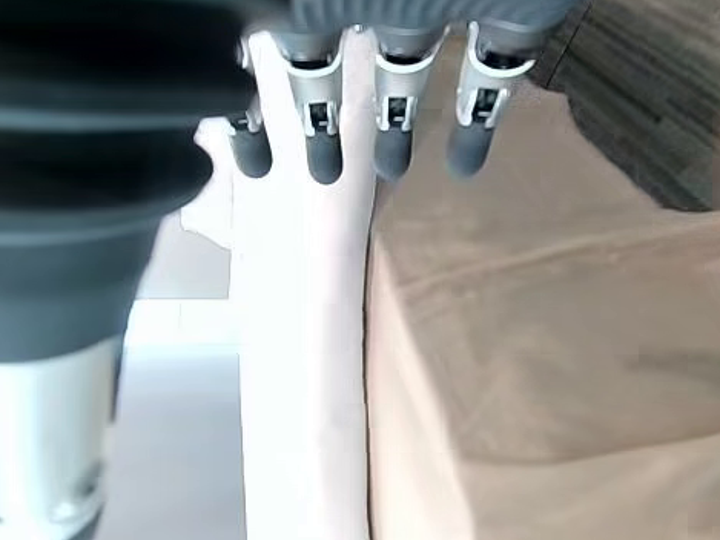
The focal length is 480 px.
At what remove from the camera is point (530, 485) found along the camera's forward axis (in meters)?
0.281

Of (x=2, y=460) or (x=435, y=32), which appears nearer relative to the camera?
(x=2, y=460)

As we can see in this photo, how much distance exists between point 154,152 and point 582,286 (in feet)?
1.183

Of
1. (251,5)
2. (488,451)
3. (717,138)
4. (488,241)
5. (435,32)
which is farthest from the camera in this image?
(717,138)

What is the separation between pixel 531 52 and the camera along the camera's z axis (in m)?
0.121

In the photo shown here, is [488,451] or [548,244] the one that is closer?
[488,451]

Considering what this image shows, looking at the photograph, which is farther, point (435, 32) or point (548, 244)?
point (548, 244)

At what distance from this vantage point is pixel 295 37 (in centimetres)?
11.9

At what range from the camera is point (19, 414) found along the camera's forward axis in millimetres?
61

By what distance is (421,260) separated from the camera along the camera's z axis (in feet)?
1.193

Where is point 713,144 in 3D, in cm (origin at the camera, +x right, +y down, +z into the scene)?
(43.2, -15.5, 63.0)

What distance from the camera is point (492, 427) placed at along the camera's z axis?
298 mm

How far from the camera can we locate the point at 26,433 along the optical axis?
0.204ft

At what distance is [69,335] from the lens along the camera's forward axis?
6.0 centimetres

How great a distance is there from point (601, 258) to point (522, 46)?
1.002ft

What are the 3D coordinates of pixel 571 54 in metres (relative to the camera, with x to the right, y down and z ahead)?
(0.344, -0.353, 0.814)

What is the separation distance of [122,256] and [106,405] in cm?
2.8

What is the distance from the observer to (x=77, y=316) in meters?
0.060

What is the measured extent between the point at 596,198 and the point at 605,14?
48.7cm

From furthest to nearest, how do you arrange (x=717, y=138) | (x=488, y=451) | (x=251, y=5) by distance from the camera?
(x=717, y=138)
(x=488, y=451)
(x=251, y=5)

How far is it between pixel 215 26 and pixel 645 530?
31.8 centimetres

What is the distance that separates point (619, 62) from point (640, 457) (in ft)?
2.116

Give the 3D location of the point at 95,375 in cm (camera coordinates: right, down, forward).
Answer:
(-3.7, 1.5, 6.6)
